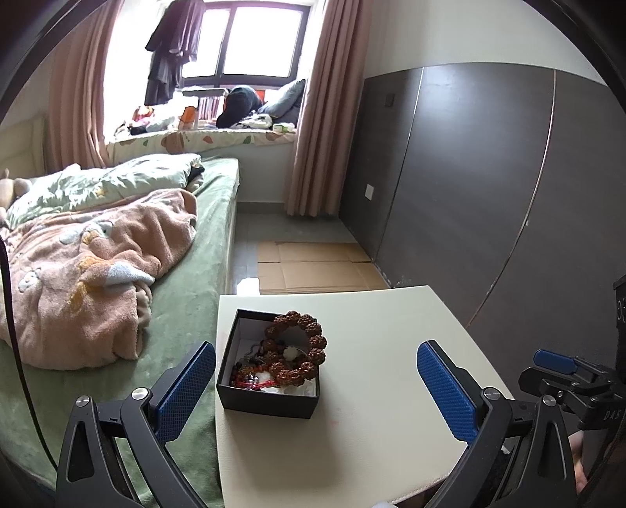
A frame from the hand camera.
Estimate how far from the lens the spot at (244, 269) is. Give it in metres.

about 1.20 m

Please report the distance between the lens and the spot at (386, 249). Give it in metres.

about 1.29 m

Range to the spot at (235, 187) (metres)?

about 1.08 m

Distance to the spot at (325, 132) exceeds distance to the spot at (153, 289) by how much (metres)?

about 1.05 m

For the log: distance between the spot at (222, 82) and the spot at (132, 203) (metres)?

about 2.14 m

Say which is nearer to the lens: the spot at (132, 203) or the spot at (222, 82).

the spot at (132, 203)

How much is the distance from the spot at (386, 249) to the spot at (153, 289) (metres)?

about 1.17 m

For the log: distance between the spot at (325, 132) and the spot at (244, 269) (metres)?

about 1.04 m

